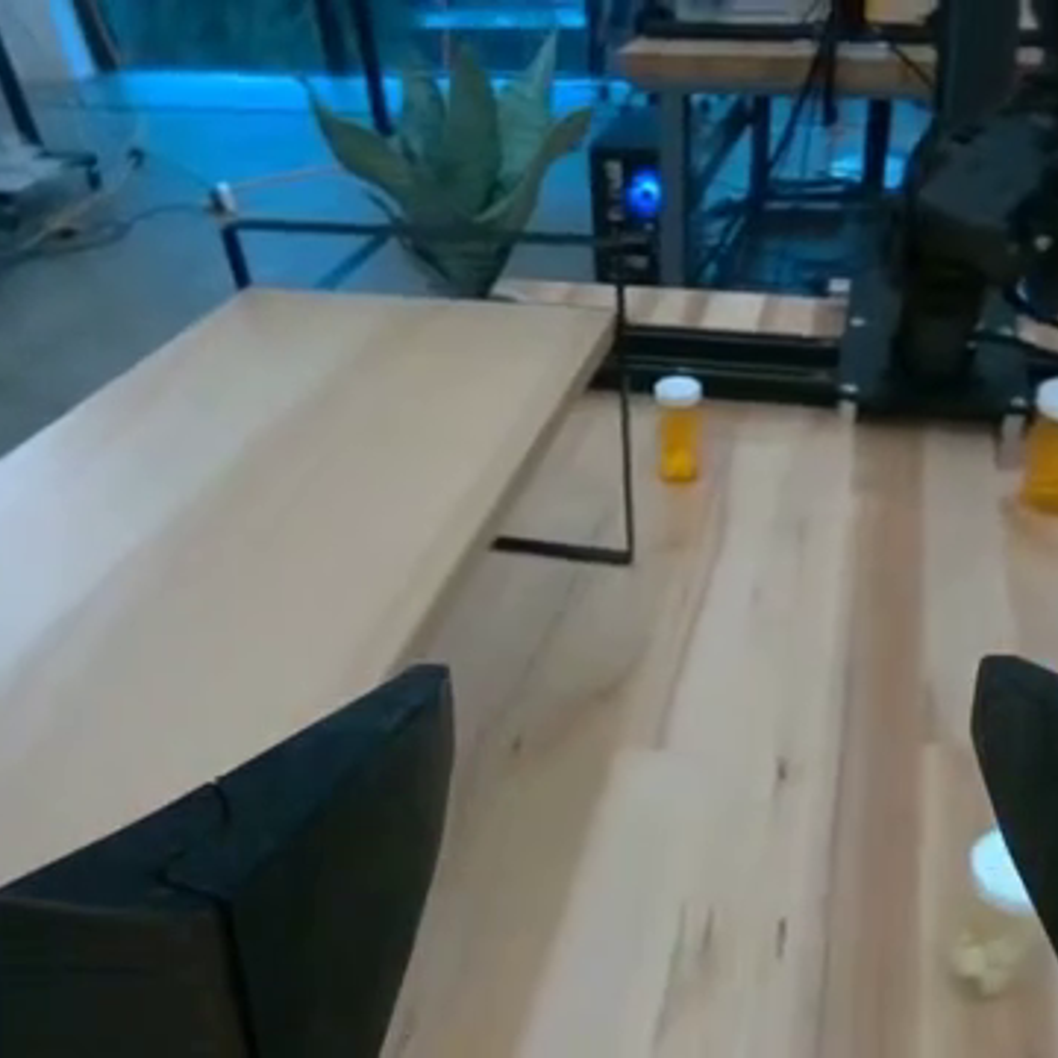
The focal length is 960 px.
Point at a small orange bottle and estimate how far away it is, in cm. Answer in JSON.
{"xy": [677, 392], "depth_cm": 56.9}
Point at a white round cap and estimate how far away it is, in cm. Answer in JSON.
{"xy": [983, 871], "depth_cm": 29.9}
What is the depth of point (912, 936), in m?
0.35
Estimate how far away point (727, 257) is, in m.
2.89
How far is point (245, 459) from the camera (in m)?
0.35
